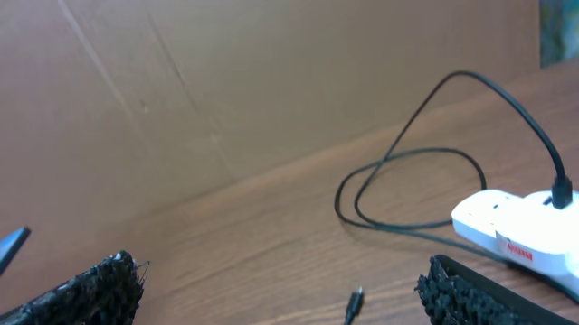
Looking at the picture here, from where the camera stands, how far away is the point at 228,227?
1.668 ft

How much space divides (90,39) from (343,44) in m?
0.485

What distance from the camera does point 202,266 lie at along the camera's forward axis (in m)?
0.437

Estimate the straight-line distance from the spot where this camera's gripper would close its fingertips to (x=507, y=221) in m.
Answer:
0.234

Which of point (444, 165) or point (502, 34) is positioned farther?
point (502, 34)

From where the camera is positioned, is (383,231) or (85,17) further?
(85,17)

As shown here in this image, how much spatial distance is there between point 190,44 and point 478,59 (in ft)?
1.838

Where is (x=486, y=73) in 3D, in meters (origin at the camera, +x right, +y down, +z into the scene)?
(0.399, -0.175, 0.581)

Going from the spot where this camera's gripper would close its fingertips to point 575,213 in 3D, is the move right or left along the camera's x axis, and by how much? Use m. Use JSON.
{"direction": "right", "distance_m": 0.213}

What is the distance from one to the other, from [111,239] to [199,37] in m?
0.487

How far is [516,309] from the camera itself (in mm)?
61

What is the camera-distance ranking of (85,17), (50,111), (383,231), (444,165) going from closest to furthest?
1. (383,231)
2. (444,165)
3. (85,17)
4. (50,111)

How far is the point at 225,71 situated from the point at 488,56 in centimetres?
51.5

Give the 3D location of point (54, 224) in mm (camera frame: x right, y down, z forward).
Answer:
(-570, 156, 713)

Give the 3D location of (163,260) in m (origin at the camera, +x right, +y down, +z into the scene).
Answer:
(-0.210, 0.169, 0.497)

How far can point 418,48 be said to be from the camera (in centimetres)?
56.1

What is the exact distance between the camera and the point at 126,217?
0.707m

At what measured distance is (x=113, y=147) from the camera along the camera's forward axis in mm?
639

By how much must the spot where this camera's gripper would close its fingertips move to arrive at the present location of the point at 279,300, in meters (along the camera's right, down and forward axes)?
(-0.008, 0.121, 0.233)

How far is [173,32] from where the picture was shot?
0.551 metres

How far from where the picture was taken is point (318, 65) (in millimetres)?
574

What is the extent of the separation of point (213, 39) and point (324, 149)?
1.029 feet

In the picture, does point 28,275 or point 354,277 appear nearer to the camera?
point 354,277

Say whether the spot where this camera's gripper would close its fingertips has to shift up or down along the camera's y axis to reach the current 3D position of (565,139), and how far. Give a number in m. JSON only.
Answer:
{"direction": "up", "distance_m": 0.063}

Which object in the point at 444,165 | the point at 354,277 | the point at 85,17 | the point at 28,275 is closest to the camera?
the point at 354,277

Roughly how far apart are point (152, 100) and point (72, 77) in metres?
0.160

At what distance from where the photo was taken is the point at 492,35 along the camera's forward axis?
55.2cm
